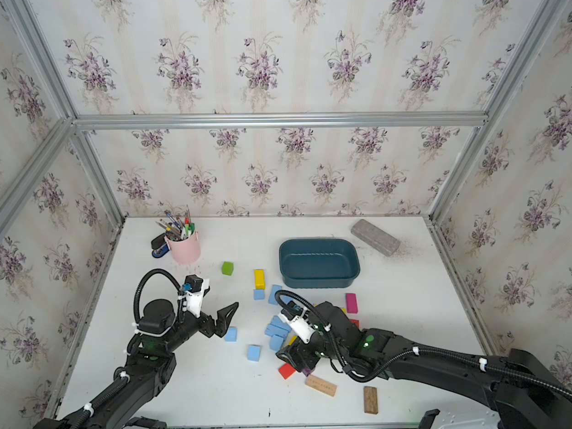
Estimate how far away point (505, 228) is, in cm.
93.6
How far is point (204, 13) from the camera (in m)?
0.793
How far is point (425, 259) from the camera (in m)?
1.122
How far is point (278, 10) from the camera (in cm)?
79.6
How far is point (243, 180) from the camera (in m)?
1.147
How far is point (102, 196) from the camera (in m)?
1.135
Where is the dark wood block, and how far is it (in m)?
(369, 392), 0.827 m
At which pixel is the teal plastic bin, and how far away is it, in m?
(305, 263), 1.100 m
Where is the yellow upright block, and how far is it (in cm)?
(259, 275), 105.0 cm
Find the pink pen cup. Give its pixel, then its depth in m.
(186, 251), 1.033 m
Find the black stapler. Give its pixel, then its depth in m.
(160, 246), 1.086 m
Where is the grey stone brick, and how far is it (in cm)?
(375, 236), 113.7 cm
